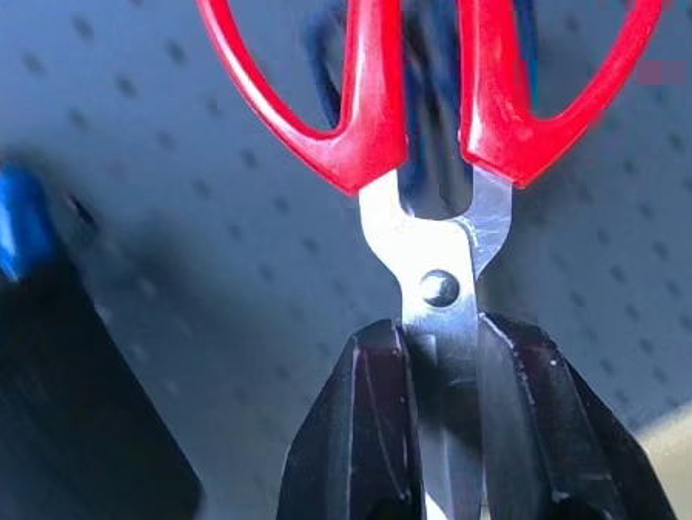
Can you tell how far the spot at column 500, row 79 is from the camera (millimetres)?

roughly 94 mm

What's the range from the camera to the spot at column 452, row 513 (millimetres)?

roughly 102 mm

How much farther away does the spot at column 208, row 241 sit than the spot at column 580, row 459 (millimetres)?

roughly 203 mm

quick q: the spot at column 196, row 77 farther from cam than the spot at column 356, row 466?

yes

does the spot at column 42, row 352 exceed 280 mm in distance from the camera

no

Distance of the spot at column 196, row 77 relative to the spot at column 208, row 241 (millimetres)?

roughly 68 mm

